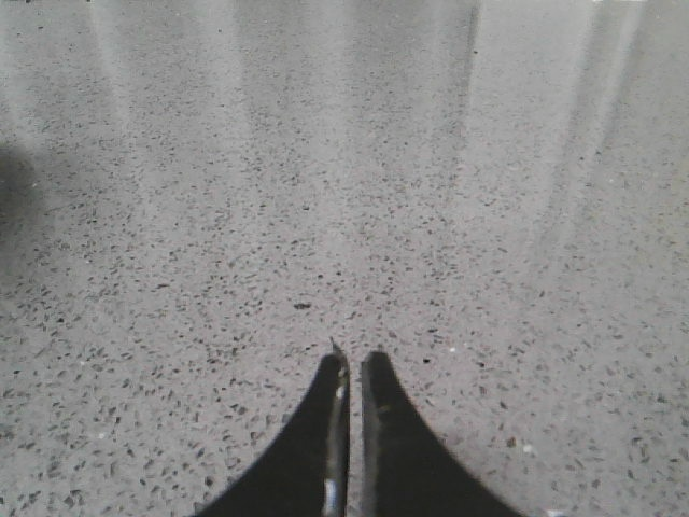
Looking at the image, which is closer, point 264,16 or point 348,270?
point 348,270

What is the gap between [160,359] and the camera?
0.571ft

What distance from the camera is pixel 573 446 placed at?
14.9 centimetres

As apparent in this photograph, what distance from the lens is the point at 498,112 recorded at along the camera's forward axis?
0.342 m

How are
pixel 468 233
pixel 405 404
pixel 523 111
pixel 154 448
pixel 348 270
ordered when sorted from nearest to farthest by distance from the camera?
pixel 405 404 → pixel 154 448 → pixel 348 270 → pixel 468 233 → pixel 523 111

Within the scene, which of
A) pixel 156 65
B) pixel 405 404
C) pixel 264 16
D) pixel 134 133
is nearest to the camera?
pixel 405 404

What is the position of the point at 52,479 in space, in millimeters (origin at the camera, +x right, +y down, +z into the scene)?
(-78, 61, 140)

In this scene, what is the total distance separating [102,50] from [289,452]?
459 millimetres

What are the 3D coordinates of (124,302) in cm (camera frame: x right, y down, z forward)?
(-8.3, 2.0, 19.7)

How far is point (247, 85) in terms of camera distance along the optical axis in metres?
0.380

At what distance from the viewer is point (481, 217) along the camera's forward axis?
0.243 metres

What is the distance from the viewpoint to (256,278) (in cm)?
20.7

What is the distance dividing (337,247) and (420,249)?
0.116 ft

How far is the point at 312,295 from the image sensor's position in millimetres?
199

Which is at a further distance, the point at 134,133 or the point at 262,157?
the point at 134,133

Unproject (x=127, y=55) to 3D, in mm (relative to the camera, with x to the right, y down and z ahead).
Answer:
(-180, -156, 433)

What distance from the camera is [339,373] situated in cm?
10.2

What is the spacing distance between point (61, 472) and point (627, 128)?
0.331 meters

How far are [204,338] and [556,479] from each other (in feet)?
0.381

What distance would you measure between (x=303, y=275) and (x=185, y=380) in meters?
0.062

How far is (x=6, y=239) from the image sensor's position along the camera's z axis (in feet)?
0.750

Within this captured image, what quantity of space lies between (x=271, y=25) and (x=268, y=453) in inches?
19.65

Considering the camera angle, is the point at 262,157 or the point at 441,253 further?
the point at 262,157
